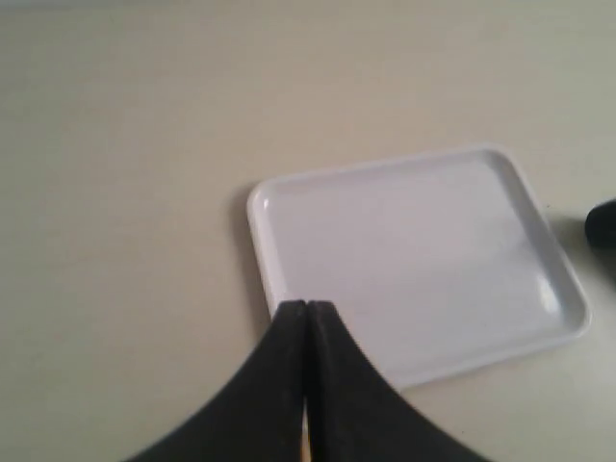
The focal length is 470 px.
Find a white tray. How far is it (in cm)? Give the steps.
Position in the image: (433, 250)
Edge pixels: (267, 299), (552, 234)
Apparent size = √((552 − 267)² + (299 − 234)²) = 292 px
True size ≈ 25.9 cm
Depth = focal length × true size / apparent size = 470 × 25.9 / 292 = 41.7 cm
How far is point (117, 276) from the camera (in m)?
0.37
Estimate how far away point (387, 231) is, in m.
0.41
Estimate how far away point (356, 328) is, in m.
0.37
